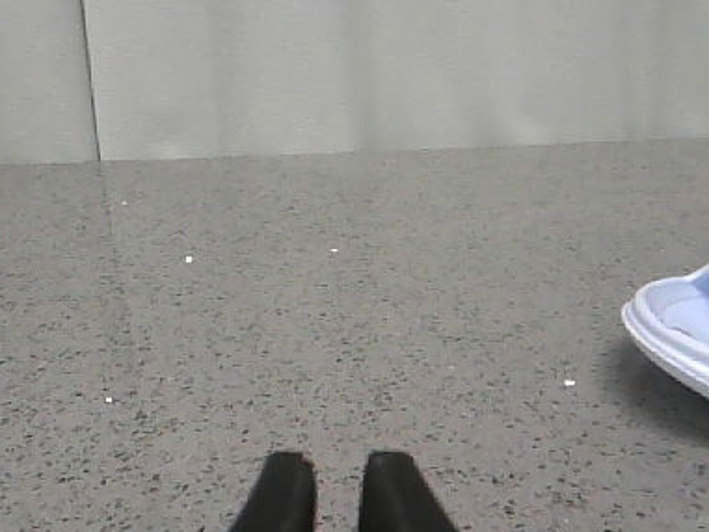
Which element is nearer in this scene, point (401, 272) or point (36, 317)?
point (36, 317)

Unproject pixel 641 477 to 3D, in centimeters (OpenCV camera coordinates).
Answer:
(8.7, 6.4, 28.1)

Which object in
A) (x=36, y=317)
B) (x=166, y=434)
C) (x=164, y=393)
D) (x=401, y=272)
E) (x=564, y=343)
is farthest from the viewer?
(x=401, y=272)

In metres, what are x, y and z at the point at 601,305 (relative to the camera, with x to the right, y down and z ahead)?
(0.106, 0.017, 0.394)

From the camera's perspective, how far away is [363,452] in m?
0.296

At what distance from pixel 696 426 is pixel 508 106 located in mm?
376

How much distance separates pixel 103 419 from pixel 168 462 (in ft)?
0.131

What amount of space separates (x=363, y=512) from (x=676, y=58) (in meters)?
0.595

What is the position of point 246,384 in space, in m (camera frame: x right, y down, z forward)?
(-0.040, 0.044, 0.340)

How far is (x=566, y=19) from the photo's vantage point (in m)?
0.619

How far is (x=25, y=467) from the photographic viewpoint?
295 mm

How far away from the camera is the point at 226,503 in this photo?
0.899 feet

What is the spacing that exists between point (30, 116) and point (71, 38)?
0.063 m

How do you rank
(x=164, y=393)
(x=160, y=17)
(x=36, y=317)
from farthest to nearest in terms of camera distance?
(x=160, y=17), (x=36, y=317), (x=164, y=393)

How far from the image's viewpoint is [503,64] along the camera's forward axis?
632 millimetres

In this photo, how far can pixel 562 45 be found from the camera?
62.6cm

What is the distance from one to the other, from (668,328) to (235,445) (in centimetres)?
14.6

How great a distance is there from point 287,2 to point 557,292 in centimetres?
30.3

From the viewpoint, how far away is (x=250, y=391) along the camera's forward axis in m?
0.336

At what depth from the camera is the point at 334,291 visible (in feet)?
1.372

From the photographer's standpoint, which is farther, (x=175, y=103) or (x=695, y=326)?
(x=175, y=103)

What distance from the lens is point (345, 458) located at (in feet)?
0.964

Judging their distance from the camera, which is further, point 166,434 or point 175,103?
point 175,103
